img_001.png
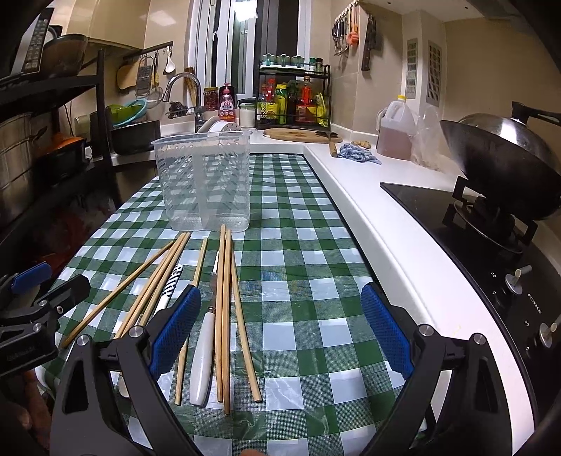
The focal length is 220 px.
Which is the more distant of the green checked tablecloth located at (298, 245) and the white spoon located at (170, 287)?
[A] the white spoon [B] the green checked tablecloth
B
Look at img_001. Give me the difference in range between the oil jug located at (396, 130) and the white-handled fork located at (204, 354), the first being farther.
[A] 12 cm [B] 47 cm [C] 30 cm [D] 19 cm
B
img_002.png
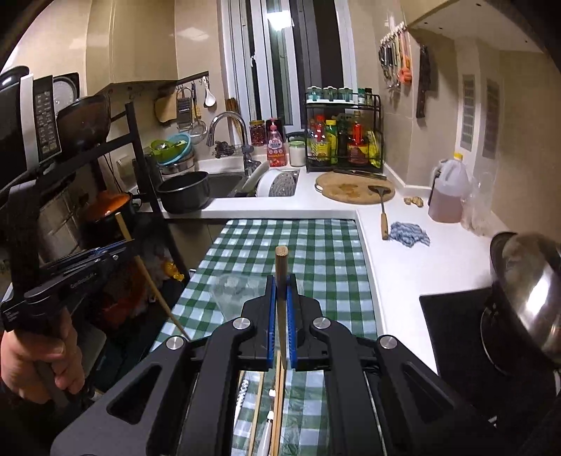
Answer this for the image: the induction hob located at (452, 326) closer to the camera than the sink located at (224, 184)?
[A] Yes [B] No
A
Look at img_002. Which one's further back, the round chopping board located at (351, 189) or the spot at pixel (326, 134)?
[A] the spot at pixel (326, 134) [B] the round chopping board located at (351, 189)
A
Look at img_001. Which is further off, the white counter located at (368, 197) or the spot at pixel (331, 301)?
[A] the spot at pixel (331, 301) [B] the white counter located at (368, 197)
B
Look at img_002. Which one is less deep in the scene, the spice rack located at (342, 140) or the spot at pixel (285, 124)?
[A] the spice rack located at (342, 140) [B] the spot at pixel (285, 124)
A
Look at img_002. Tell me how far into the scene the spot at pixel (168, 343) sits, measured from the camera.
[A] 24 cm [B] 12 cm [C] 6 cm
C
